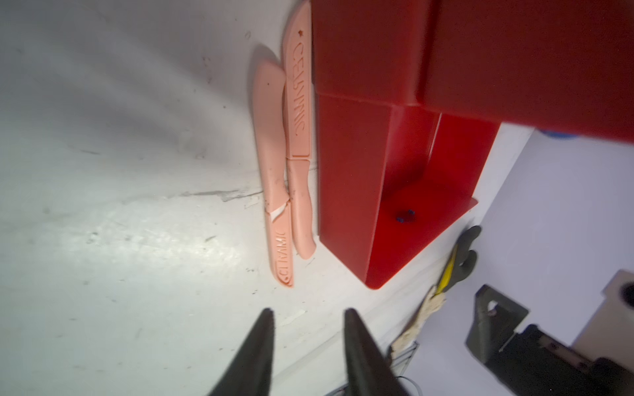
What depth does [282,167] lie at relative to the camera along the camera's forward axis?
0.510 feet

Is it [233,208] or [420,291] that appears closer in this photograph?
[233,208]

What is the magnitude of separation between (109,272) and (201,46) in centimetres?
12.0

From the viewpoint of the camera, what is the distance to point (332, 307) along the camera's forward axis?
0.28 metres

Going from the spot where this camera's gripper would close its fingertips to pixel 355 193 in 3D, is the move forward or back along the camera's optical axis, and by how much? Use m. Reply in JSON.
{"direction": "forward", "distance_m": 0.055}

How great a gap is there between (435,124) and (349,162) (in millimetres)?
181

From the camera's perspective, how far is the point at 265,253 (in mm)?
181

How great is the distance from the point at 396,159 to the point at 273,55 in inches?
6.67

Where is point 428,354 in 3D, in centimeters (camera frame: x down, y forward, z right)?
(46.7, 69.4, 36.2)

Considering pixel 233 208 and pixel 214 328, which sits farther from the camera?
pixel 214 328

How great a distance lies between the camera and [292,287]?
211 mm

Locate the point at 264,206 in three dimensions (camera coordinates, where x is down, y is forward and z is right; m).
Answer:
(0.008, 0.165, -0.036)

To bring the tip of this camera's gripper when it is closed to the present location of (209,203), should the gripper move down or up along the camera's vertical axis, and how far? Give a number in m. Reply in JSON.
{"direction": "up", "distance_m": 0.046}

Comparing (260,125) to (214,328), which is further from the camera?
(214,328)

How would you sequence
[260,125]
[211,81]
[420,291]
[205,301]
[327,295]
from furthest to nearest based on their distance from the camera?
[420,291]
[327,295]
[205,301]
[260,125]
[211,81]

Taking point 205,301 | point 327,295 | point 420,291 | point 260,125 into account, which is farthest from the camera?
point 420,291

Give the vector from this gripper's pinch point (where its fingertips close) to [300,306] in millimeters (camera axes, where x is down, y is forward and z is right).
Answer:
(60, 142, -12)

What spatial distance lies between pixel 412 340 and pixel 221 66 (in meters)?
0.73

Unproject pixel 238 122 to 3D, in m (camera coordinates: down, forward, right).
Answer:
(-0.041, 0.132, -0.044)

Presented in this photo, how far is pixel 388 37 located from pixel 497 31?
0.130 ft

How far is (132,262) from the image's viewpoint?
0.12 metres

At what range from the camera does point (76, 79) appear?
3.47 inches

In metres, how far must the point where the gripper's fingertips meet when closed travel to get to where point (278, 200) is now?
0.09

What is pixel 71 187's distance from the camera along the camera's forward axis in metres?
0.10

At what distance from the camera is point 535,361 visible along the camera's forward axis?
0.21m

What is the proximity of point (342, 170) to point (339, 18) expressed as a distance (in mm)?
80

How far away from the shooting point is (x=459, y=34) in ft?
0.26
